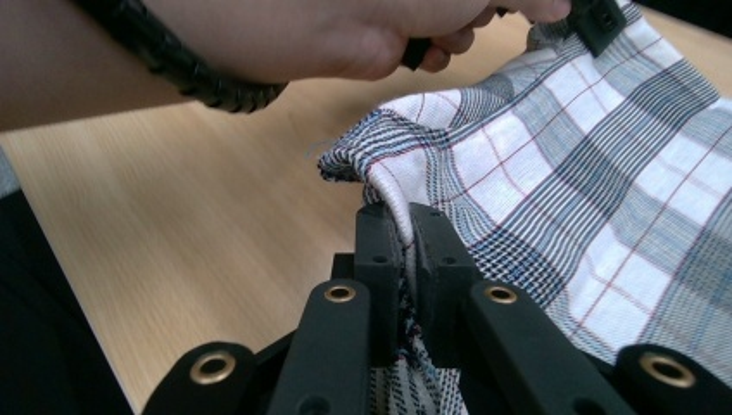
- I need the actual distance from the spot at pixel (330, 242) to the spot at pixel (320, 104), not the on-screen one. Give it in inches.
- about 4.3 in
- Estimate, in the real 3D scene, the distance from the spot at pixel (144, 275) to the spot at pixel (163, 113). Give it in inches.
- about 4.5 in
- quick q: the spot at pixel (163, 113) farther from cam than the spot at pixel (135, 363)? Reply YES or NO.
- YES
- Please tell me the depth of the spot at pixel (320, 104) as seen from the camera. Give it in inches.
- about 9.5 in
